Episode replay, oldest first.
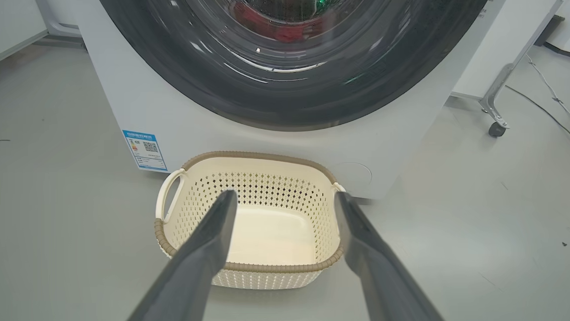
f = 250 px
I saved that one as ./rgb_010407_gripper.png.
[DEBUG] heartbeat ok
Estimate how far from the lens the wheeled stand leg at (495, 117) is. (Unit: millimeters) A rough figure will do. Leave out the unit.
886
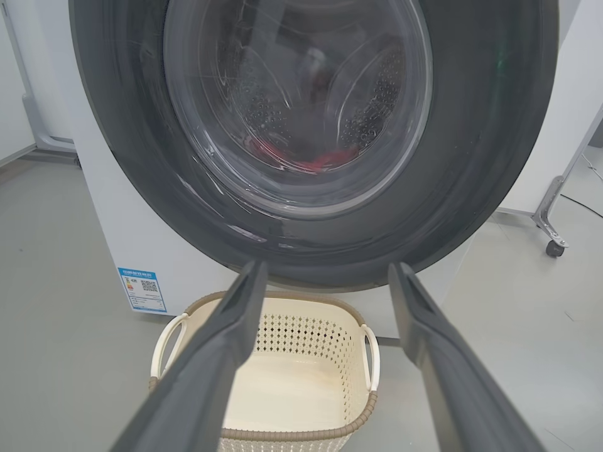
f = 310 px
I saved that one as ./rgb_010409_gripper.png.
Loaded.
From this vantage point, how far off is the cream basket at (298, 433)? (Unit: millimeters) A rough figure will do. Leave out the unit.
343
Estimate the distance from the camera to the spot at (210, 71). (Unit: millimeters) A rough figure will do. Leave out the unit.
386
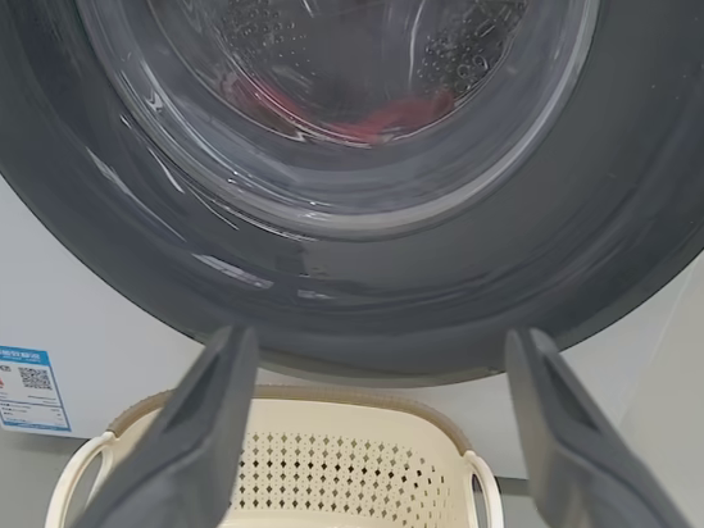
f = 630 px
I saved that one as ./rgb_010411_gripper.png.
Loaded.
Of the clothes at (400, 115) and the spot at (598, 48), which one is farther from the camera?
clothes at (400, 115)
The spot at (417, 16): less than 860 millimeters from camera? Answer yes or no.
yes
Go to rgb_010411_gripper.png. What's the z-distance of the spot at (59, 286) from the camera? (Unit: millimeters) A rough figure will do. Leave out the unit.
501
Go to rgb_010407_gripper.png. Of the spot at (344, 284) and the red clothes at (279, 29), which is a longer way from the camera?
spot at (344, 284)
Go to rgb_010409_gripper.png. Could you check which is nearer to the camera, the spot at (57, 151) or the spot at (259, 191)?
spot at (259, 191)
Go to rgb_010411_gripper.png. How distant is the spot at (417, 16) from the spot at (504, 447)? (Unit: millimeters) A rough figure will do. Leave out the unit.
379
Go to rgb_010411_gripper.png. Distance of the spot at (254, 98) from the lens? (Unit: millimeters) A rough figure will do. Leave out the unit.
449
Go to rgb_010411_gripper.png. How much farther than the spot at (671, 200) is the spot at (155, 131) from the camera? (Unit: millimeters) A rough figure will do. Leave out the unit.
102
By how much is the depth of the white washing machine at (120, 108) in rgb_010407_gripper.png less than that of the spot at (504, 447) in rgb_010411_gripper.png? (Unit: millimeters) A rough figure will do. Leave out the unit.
132
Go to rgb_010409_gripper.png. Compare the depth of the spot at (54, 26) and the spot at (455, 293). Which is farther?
spot at (455, 293)
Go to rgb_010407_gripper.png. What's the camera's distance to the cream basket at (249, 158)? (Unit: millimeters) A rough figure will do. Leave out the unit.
472
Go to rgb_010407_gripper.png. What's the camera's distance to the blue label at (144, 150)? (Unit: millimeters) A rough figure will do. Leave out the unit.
511
